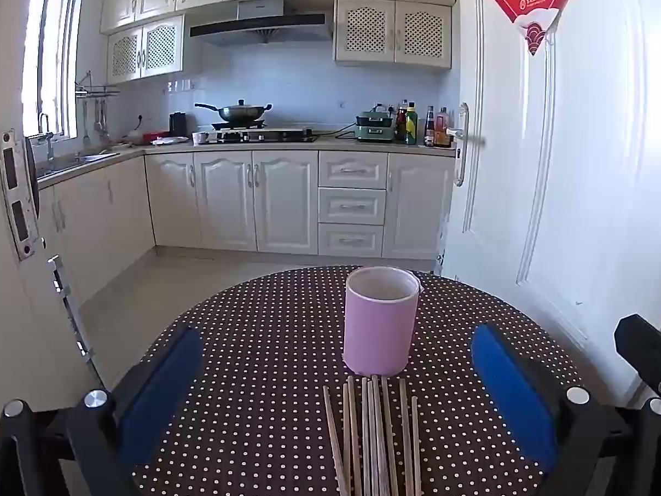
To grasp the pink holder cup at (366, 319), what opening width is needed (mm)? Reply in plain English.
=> The pink holder cup at (366, 319) is approximately 74 millimeters in width.
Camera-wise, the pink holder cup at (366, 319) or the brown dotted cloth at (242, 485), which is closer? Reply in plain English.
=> Depth-wise, of the pink holder cup at (366, 319) and the brown dotted cloth at (242, 485), the nearer is the brown dotted cloth.
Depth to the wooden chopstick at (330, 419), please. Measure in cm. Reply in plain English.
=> From where the picture was taken, the wooden chopstick at (330, 419) is about 29.8 centimeters away.
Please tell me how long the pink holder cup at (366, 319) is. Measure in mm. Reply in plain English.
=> The maximum extent of the pink holder cup at (366, 319) is roughly 127 millimeters.
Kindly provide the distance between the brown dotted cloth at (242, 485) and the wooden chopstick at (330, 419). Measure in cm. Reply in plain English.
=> The direct distance between the brown dotted cloth at (242, 485) and the wooden chopstick at (330, 419) works out to 11.2 centimeters.
